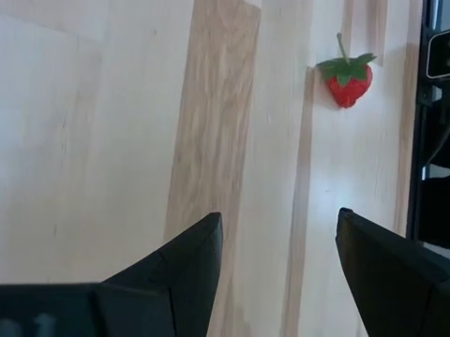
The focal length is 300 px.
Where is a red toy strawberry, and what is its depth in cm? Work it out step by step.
Location: (347, 74)
Endpoints: (327, 61), (368, 87)
Size in pixels = sqrt((368 - 327)**2 + (87 - 61)**2) = 49 px
Real size ~ 3.6 cm
Distance = focal length * real size / size in pixels = 300 * 3.6 / 49 = 22.0 cm
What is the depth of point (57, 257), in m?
0.14
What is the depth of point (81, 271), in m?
0.15
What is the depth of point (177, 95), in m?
0.17
